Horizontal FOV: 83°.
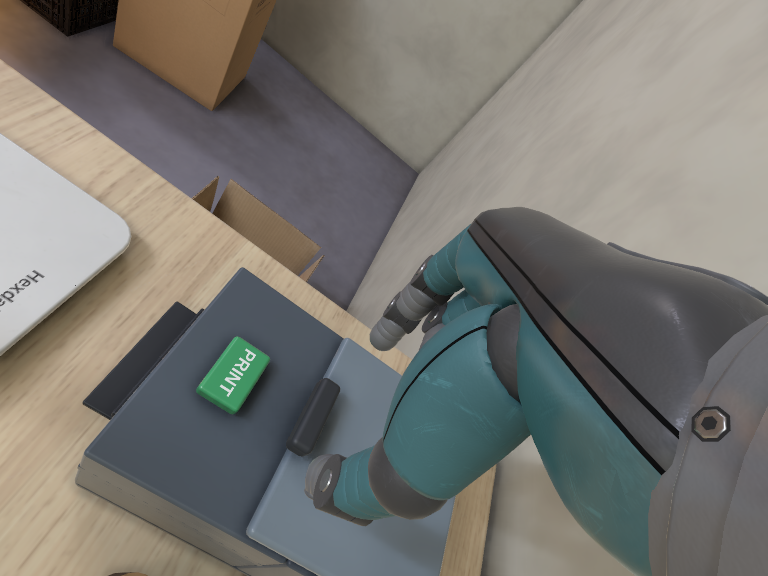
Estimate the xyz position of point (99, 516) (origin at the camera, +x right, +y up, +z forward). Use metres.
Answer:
(-0.154, -0.124, 0.235)

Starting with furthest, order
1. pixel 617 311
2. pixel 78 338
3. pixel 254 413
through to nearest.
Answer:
1. pixel 78 338
2. pixel 254 413
3. pixel 617 311

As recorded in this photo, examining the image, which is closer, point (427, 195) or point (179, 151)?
point (179, 151)

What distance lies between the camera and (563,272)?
0.081 meters

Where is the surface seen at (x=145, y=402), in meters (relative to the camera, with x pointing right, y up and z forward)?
(-0.106, -0.051, 0.194)

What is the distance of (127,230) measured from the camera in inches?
11.78

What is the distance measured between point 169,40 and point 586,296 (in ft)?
5.665

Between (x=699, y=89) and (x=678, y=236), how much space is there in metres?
0.262

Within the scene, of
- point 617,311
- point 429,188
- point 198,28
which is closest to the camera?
point 617,311

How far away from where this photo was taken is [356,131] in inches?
79.95

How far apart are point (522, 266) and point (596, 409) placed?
41 mm

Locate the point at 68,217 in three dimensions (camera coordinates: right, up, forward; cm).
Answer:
(-20.4, 4.6, 28.1)

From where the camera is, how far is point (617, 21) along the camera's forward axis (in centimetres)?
100.8

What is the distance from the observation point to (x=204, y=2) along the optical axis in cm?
130.5

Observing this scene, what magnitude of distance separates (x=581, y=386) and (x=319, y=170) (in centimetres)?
178.9

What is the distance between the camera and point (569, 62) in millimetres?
1131

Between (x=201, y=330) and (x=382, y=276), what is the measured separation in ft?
3.772

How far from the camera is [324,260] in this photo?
1.551m

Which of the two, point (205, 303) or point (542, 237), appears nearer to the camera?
point (542, 237)

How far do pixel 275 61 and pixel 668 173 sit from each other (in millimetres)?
1876

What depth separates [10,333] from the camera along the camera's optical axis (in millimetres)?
236

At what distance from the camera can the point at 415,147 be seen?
6.788 feet

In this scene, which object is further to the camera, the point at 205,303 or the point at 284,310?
the point at 205,303
